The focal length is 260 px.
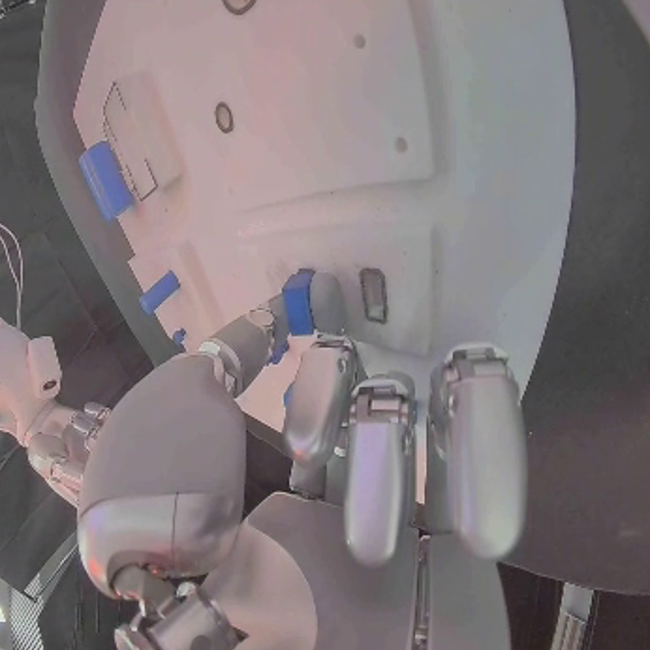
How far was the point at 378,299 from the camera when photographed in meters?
0.119

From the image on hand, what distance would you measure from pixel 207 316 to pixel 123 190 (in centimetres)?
13.3

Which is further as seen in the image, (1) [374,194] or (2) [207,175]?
(2) [207,175]

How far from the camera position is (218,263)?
18.1cm

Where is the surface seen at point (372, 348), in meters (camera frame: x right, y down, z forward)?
(0.028, 0.011, 0.147)

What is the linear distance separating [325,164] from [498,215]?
0.068 m

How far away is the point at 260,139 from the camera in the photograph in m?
0.103

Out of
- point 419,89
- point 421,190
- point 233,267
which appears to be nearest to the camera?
point 419,89

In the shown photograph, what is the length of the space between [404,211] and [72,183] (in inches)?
21.00

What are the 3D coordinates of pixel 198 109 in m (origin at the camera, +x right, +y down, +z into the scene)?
(-0.064, -0.096, 0.109)

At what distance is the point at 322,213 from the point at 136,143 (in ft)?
0.449

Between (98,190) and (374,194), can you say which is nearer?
(374,194)

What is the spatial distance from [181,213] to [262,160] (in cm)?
10.3

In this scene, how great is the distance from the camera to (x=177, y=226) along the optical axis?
18.3cm

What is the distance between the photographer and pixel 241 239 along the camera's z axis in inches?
6.02

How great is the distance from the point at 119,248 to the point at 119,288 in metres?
0.160

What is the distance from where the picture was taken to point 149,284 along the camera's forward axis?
25.2 centimetres

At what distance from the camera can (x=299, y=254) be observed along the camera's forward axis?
130 mm

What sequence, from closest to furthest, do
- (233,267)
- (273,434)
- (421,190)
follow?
(421,190) < (233,267) < (273,434)

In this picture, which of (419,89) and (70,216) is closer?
(419,89)

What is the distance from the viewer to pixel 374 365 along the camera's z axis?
154 mm

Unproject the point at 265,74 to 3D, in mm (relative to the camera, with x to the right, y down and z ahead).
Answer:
(-21, -84, 85)

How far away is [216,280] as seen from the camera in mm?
194
